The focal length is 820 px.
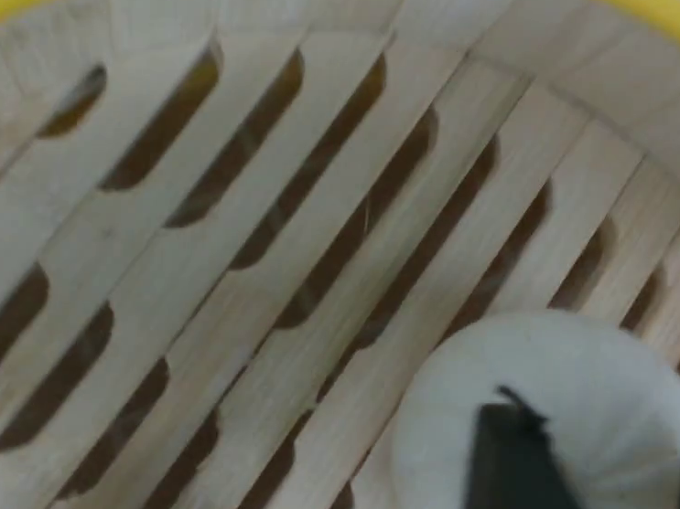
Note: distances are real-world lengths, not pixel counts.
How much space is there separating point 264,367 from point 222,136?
44mm

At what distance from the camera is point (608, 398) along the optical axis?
12.6 cm

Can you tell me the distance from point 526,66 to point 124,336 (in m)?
0.095

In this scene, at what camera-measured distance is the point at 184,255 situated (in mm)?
151

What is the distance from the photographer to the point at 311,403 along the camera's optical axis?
0.154m

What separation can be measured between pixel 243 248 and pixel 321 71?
0.126 feet

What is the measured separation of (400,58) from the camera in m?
0.167

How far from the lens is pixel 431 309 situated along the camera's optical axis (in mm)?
160

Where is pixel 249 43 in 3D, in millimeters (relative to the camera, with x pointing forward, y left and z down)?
(159, 18, -41)

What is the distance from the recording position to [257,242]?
0.507ft

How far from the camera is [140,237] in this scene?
149mm

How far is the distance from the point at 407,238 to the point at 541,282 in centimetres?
2.8

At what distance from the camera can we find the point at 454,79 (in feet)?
0.555

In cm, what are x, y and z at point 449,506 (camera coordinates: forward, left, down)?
(13.4, -1.7, 4.0)

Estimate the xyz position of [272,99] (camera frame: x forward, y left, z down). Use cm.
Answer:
(15.9, 1.3, -3.0)

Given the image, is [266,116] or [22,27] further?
[266,116]

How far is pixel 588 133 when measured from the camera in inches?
6.84

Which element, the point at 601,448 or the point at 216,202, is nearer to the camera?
the point at 601,448

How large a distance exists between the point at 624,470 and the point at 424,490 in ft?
0.106

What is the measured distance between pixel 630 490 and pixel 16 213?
10.9cm
